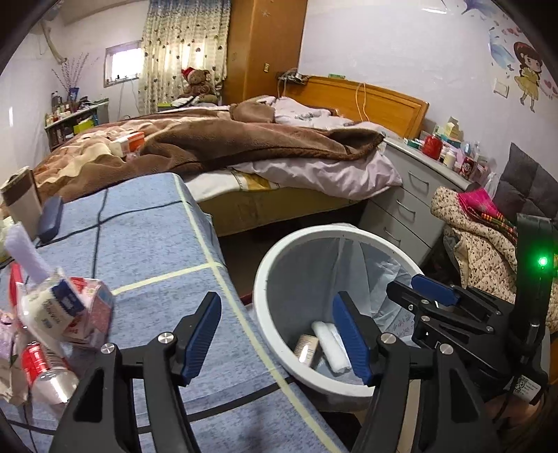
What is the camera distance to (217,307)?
0.348 feet

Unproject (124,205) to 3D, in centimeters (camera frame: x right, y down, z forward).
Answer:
(-26.6, -6.1, 30.6)

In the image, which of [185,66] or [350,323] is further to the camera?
[185,66]

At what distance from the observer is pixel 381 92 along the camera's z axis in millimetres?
959

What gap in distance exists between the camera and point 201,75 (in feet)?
5.827

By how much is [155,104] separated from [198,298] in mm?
2586

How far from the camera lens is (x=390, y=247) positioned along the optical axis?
28.9 centimetres

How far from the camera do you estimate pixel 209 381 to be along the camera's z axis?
14.5 centimetres

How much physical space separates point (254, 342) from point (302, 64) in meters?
2.287

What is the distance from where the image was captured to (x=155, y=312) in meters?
0.184

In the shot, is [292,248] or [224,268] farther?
[292,248]

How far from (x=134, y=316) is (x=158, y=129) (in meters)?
0.923

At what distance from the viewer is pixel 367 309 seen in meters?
0.343

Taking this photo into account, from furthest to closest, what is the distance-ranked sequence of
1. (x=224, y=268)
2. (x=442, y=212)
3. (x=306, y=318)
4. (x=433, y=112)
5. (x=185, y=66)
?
(x=185, y=66)
(x=433, y=112)
(x=442, y=212)
(x=306, y=318)
(x=224, y=268)

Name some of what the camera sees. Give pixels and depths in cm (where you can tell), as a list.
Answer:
- blue tablecloth (146,251): 24.1 cm
- crushed bottle (45,369)
- bed (227,150): 62.4 cm

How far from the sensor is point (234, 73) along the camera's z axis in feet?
5.516

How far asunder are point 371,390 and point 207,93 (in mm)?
2699

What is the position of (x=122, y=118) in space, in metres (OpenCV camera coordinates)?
(-1.769, -1.407, 1.695)
